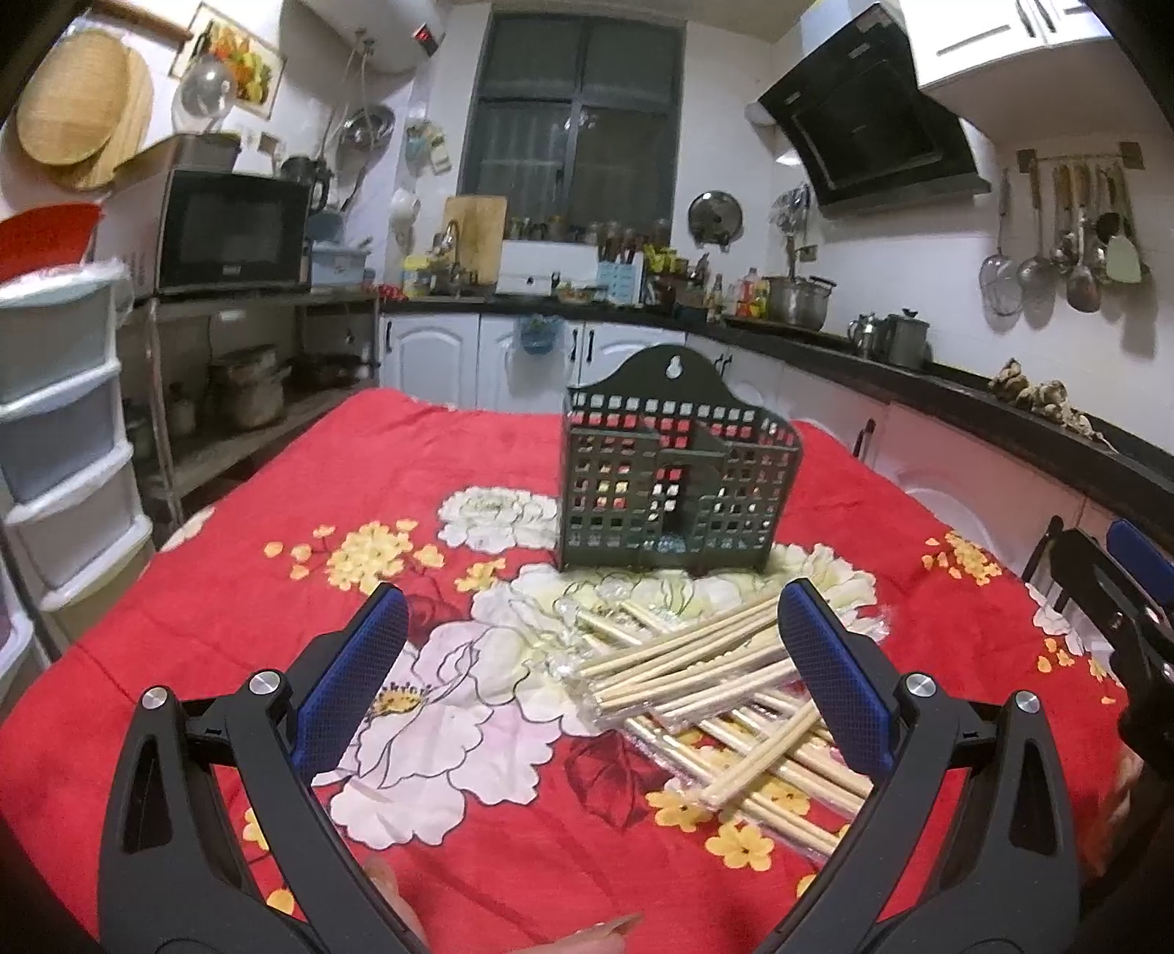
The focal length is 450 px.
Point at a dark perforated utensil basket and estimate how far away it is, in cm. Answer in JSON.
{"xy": [679, 472], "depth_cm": 33.9}
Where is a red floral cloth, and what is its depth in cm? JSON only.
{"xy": [221, 607], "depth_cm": 21.5}
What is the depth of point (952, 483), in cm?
46.0
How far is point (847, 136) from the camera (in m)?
1.04
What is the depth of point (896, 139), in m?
0.84
